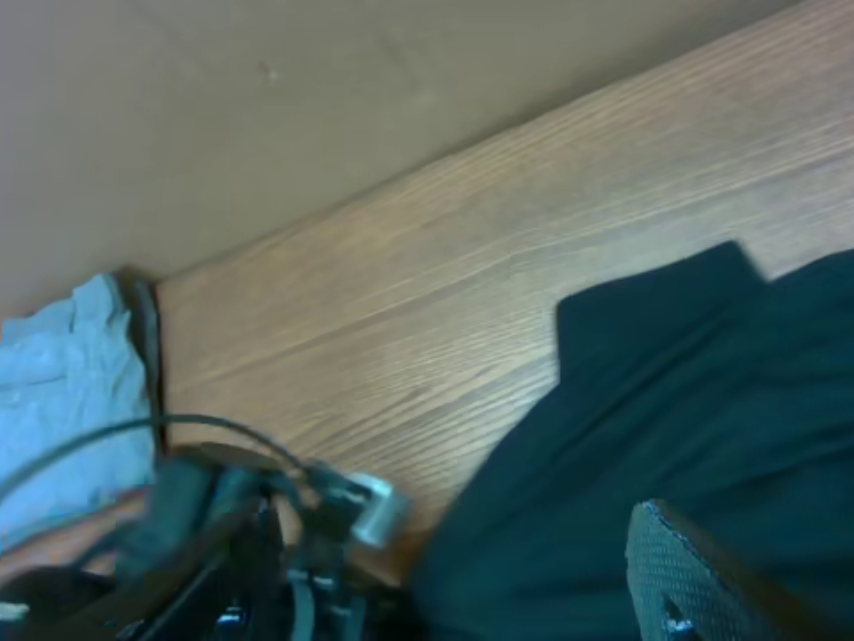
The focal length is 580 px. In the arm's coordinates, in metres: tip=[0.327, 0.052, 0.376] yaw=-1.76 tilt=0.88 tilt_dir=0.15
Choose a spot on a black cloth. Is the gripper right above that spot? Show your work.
Black cloth: at (799, 403)
Where the gripper would land: (648, 549)
Gap right in the picture: about 0.114 m
Gap up in the picture: about 0.096 m
Picture right, in the arm's axes = (cos(yaw), sin(yaw)) = (cos(-1.76), sin(-1.76)) = (-0.188, -0.982)
Picture up, in the arm's axes = (-sin(yaw), cos(yaw)) = (0.982, -0.188)
Move = gap right * picture right + gap up * picture up = 0.114 * (-0.188, -0.982) + 0.096 * (0.982, -0.188) = (0.073, -0.130) m
Target = tip + move = (0.327, 0.052) + (0.073, -0.130) = (0.400, -0.078) m
Distance to move = sqrt(0.073^2 + (-0.130)^2) = 0.149 m
Lined up (within 0.02 m)? 0.149 >= 0.02, so no
